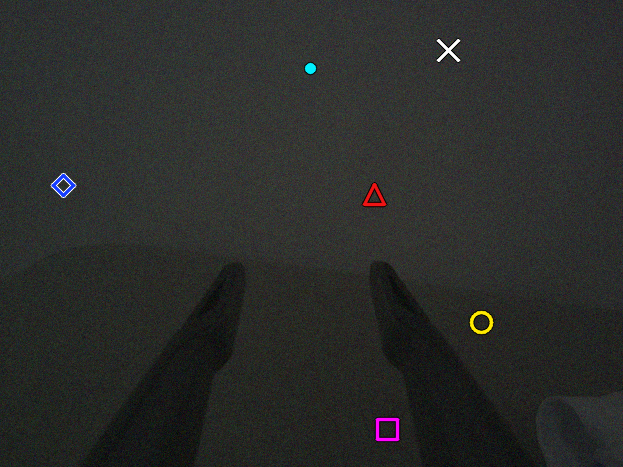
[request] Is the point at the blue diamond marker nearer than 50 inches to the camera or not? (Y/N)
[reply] Y.
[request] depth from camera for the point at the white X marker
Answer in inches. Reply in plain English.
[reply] Maybe 19.9 inches.
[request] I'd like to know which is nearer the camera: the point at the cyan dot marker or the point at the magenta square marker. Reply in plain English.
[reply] I'd say the point at the magenta square marker.
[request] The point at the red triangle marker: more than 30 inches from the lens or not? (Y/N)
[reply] N.
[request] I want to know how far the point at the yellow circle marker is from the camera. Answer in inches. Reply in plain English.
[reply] Maybe 16.2 inches.
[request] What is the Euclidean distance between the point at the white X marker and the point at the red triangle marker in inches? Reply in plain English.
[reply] Straight line: 10.8 inches.
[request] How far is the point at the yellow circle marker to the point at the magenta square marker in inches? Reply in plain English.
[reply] The distance is about 9.0 inches.
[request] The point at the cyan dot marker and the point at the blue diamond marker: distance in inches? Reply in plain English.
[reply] It comes to 21.8 inches.
